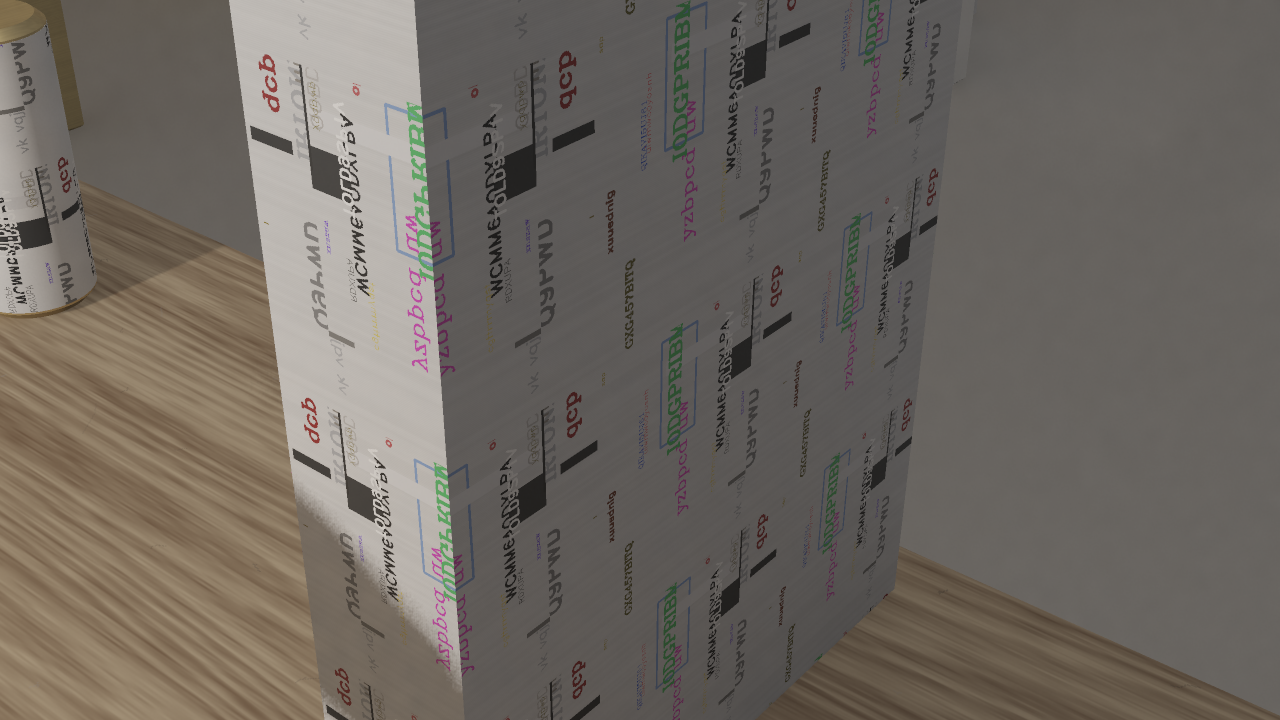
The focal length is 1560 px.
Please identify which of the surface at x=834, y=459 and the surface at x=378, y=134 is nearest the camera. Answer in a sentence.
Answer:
The surface at x=378, y=134 is closer to the camera.
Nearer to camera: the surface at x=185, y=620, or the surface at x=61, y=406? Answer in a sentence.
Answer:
The surface at x=185, y=620 is nearer.
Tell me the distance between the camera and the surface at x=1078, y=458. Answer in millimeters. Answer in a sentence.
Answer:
It's about 1780 millimetres away.
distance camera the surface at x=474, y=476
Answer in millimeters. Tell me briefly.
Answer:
Maybe 334 millimetres.
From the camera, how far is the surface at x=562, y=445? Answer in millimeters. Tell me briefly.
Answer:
356 millimetres.
